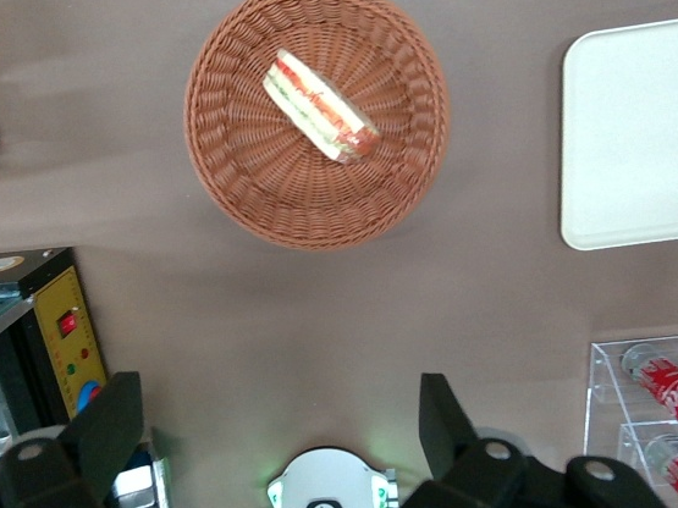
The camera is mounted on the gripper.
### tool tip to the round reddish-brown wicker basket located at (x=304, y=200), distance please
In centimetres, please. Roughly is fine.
roughly 44 centimetres

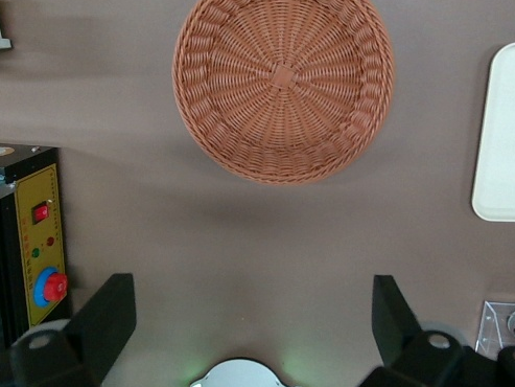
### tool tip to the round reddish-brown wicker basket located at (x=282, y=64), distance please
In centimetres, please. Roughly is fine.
roughly 44 centimetres

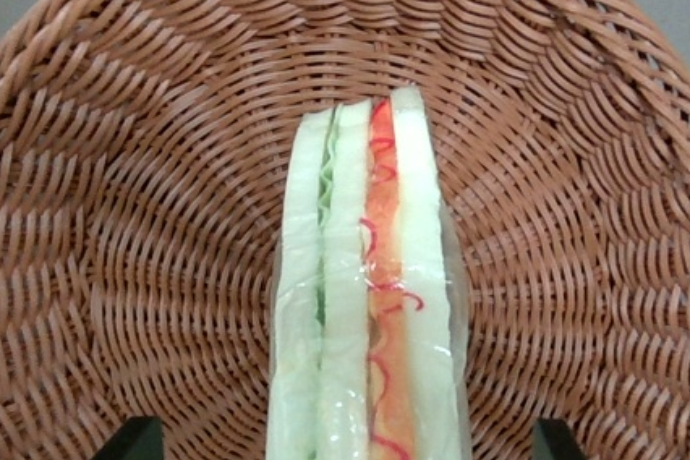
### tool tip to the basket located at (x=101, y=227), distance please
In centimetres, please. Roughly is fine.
roughly 16 centimetres

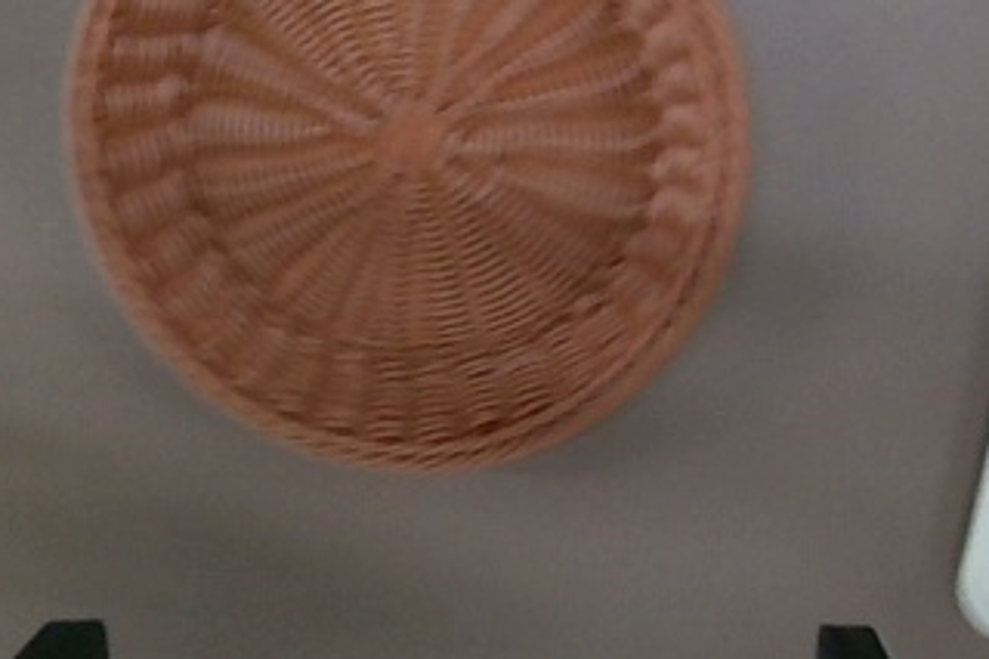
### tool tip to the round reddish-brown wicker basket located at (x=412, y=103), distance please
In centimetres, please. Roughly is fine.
roughly 41 centimetres

